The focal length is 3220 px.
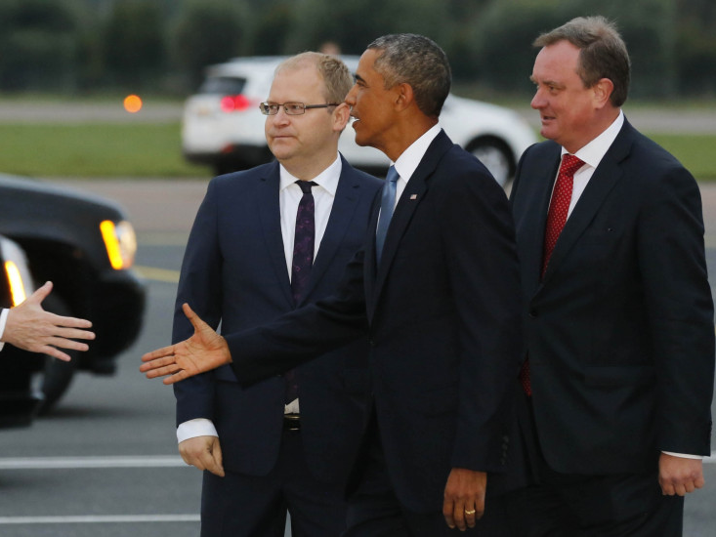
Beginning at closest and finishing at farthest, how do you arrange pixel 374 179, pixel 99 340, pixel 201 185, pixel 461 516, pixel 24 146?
1. pixel 461 516
2. pixel 374 179
3. pixel 99 340
4. pixel 201 185
5. pixel 24 146

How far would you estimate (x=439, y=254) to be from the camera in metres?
7.64

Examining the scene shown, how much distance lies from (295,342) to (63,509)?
539 centimetres

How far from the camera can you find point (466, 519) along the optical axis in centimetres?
764

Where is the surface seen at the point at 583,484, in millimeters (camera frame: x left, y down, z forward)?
(-584, 560, 8320)

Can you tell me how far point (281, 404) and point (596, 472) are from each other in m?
1.00

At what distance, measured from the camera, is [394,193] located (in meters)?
7.96

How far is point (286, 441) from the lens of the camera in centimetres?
875

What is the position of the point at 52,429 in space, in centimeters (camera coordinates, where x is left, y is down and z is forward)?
(162, 85, 1698)

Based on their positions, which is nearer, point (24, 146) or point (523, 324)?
point (523, 324)

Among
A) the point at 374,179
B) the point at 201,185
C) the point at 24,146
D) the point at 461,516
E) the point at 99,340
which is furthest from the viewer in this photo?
the point at 24,146

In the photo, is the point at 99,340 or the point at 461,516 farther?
the point at 99,340

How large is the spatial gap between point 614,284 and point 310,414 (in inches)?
42.6

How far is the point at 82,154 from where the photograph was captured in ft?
209

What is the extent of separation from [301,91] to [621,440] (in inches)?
57.0

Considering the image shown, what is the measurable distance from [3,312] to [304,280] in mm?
1294

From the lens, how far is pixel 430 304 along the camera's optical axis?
7.67 metres

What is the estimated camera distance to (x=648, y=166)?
8.09 meters

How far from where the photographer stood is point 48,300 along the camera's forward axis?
17469mm

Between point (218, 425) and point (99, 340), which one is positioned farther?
point (99, 340)

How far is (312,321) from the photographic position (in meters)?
8.41

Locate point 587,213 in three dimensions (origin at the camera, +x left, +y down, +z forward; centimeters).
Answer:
(-58, -14, 814)

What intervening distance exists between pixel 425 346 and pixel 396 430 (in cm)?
26
